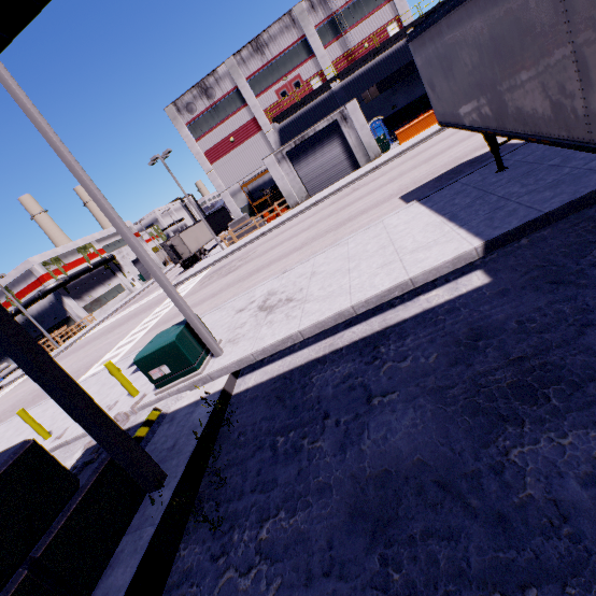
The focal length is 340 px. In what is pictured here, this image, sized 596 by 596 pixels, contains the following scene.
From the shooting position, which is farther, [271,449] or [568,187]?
[568,187]

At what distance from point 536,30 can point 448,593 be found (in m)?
6.86

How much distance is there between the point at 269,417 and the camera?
6.30m

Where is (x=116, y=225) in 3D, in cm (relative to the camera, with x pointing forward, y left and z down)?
(747, 389, -157)

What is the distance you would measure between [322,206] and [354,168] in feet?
25.7

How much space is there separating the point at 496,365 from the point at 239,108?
38.3 metres

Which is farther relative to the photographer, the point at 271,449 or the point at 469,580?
the point at 271,449

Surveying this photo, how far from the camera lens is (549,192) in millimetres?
6364

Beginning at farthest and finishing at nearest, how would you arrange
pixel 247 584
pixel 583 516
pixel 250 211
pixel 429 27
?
pixel 250 211 > pixel 429 27 > pixel 247 584 > pixel 583 516

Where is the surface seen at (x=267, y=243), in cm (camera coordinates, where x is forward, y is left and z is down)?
(2300, 202, -365)

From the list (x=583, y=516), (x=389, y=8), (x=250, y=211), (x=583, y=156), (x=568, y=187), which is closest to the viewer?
(x=583, y=516)

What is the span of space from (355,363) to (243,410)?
98.3 inches

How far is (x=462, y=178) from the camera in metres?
10.2

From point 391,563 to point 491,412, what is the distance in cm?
196

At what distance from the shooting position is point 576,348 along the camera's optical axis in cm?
408

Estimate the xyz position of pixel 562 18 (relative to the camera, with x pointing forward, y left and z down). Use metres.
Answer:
(4.17, -3.31, -3.49)

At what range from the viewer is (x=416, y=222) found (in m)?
9.08

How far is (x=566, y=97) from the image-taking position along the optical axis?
15.7 feet

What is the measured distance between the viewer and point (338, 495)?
429 cm

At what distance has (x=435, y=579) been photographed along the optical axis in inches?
122

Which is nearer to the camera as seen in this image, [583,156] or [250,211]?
[583,156]

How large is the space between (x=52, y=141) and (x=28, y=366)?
4.69 metres

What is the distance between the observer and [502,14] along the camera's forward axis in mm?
5250
